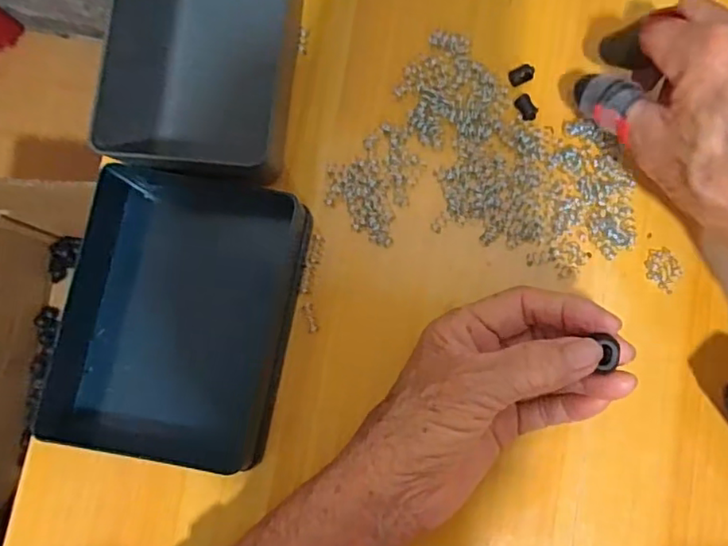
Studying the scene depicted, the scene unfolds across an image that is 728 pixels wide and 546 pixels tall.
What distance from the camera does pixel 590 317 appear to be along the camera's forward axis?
0.845 ft

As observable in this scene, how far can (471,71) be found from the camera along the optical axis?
34.5 centimetres

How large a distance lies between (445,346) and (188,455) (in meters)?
0.174

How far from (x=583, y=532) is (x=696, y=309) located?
0.137 m

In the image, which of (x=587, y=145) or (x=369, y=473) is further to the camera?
(x=587, y=145)

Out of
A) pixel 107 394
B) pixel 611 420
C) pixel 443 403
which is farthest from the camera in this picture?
pixel 107 394

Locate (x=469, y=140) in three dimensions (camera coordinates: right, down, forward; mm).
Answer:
(62, -76, 339)

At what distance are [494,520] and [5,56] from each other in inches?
40.06

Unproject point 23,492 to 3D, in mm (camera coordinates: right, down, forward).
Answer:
(-179, 117, 335)

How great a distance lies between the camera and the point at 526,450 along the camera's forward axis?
31.0cm

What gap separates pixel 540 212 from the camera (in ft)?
1.078

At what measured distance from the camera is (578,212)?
1.068 ft

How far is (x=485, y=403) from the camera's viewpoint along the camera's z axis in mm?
242

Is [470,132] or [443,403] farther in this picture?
[470,132]

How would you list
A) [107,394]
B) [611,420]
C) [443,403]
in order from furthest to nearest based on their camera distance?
[107,394]
[611,420]
[443,403]

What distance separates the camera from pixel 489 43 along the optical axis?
1.155ft

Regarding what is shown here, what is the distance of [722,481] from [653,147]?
182 mm

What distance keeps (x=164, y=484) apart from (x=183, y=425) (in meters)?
0.037

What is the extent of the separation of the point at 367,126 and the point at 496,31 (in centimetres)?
9.7

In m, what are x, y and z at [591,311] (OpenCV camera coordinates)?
(0.104, 0.018, 0.258)

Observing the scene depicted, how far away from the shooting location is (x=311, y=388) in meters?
0.325

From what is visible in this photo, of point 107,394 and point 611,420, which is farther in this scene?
point 107,394

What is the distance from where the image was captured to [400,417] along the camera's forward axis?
24.9 cm
